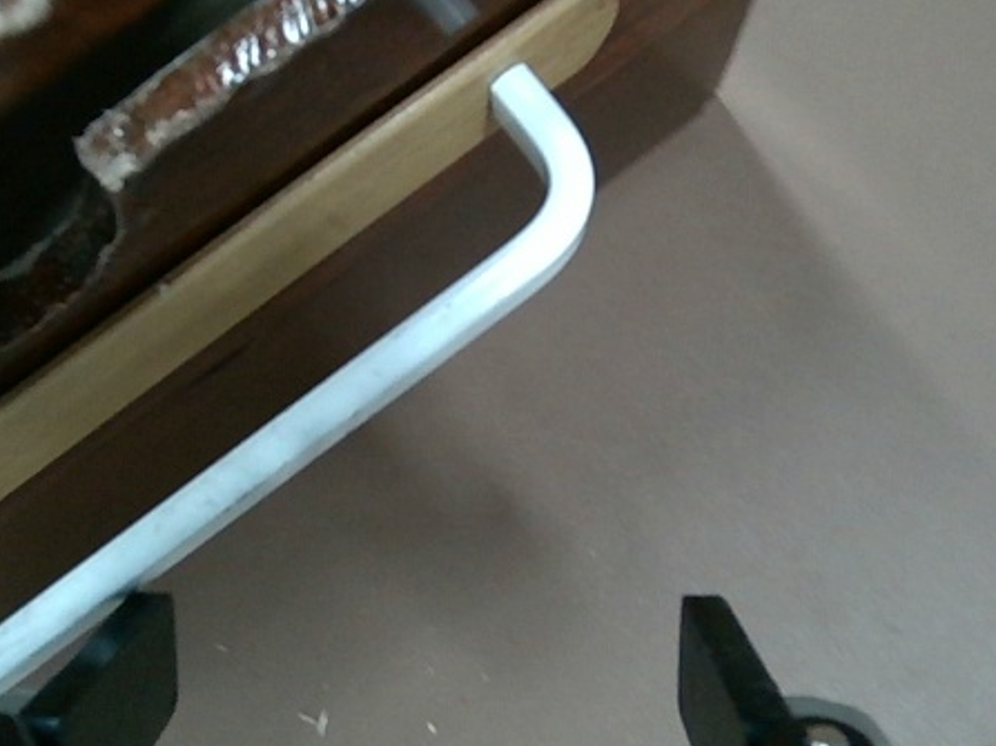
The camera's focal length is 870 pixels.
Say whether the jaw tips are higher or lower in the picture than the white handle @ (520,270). lower
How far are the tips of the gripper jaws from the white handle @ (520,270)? approx. 7.5cm
